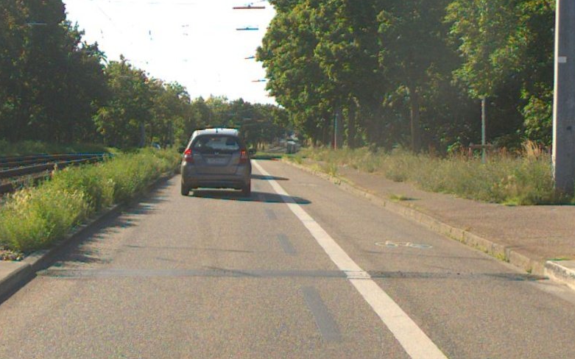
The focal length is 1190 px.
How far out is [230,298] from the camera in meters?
10.7

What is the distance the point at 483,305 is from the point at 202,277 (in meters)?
2.97

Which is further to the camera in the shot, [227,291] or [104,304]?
[227,291]

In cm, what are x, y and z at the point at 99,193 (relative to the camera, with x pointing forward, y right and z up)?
(1949, -309, -23)

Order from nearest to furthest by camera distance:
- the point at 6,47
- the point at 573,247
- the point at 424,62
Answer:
the point at 573,247
the point at 424,62
the point at 6,47

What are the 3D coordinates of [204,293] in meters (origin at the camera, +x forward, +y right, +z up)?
(10.92, -0.76, -1.00)

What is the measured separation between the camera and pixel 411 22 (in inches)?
1706

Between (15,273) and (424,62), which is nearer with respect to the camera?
(15,273)

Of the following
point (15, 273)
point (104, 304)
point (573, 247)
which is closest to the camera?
point (104, 304)

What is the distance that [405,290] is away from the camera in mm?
11545

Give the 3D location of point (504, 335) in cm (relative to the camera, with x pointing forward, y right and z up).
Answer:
(925, 167, -113)

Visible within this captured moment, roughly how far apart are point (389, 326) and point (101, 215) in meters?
10.2

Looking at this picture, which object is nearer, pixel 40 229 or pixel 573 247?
pixel 40 229

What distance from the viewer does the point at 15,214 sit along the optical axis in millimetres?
13737

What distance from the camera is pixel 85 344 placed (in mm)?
8363

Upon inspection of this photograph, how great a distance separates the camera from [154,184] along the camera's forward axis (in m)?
31.0

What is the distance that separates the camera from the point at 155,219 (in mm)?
19911

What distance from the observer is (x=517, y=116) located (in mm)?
51485

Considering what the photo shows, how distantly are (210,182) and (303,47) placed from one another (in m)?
26.8

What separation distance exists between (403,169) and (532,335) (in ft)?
93.6

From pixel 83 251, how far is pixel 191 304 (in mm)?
4460

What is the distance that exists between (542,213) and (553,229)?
3.15m

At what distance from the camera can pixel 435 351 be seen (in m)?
8.39
